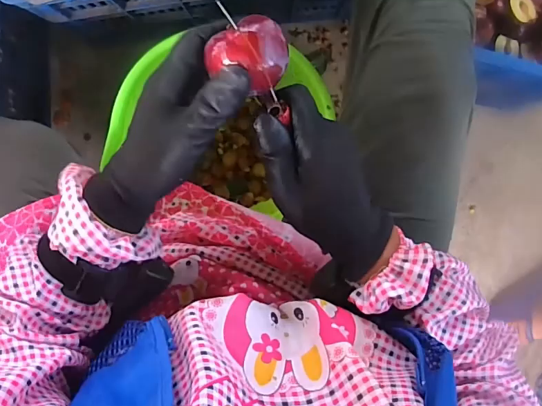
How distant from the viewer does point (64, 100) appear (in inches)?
28.89

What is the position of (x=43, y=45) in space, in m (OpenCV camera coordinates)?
(-0.422, -0.307, 0.685)

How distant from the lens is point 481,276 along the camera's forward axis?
79.3 centimetres

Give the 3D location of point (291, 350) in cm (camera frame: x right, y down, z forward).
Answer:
(1.9, 10.7, 29.7)

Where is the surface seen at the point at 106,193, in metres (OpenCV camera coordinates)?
(-0.115, -0.006, 0.283)

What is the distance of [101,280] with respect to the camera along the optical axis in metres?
0.31

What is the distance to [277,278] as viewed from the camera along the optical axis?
37.9cm

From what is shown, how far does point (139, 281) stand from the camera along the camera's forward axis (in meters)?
0.33

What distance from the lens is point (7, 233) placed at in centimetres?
39.5

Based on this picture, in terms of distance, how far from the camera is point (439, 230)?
415 millimetres

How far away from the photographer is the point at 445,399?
0.24 m

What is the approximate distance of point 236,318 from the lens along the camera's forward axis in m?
0.30
